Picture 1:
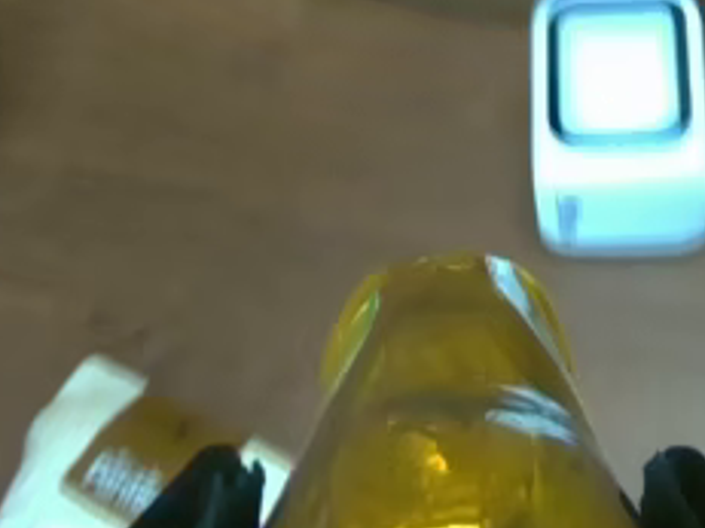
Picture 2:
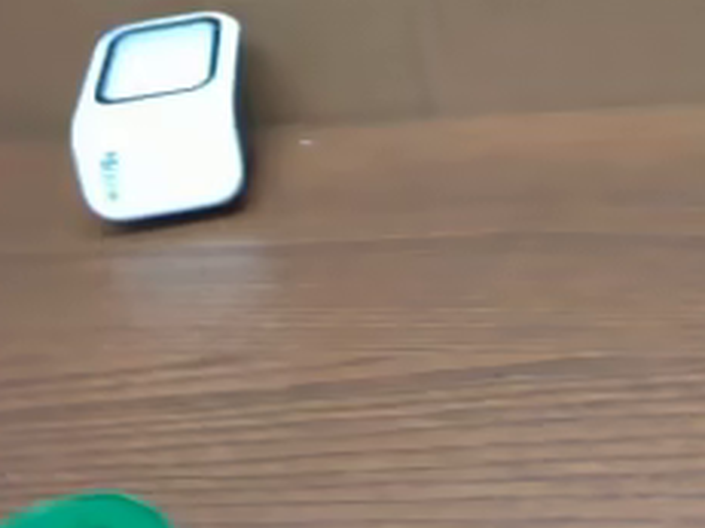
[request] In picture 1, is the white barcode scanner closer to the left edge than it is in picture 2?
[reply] No.
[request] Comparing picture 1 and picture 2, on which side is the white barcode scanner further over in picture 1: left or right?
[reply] Right.
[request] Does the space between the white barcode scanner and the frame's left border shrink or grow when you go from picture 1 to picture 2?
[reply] Shrink.
